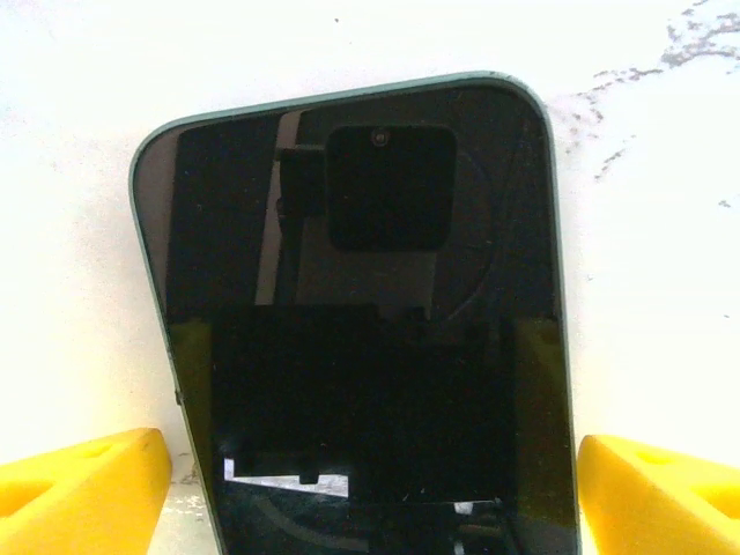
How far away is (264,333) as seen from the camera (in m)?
0.081

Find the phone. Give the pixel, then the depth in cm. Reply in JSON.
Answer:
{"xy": [359, 232], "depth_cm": 7.7}

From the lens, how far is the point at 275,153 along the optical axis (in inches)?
2.94

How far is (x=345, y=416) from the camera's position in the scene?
83 mm

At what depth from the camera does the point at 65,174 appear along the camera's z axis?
0.272 ft

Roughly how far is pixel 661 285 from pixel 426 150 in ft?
0.183

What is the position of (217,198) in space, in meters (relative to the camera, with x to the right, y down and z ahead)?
(-0.026, -0.014, 0.077)

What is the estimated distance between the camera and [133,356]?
8.9cm

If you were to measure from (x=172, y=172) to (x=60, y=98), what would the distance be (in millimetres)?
26

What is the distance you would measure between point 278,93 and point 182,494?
0.272 ft

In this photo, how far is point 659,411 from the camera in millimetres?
94

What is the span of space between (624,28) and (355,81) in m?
0.049

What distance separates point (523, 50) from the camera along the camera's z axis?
0.267 ft

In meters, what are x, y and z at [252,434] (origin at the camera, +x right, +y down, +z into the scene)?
(-0.022, 0.029, 0.086)

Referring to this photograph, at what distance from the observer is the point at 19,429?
0.091m
